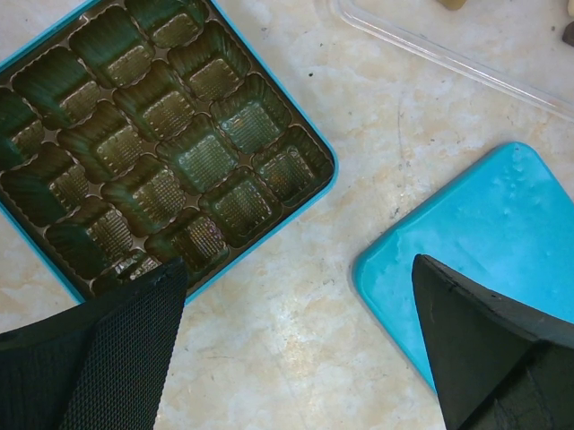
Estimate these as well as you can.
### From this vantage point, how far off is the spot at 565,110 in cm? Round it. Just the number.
32

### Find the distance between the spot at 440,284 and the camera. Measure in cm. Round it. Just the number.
12

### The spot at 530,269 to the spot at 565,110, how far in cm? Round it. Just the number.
14

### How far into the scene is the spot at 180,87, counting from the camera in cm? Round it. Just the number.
29

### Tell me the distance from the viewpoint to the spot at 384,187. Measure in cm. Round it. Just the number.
31

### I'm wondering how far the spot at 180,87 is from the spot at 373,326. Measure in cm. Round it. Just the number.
24

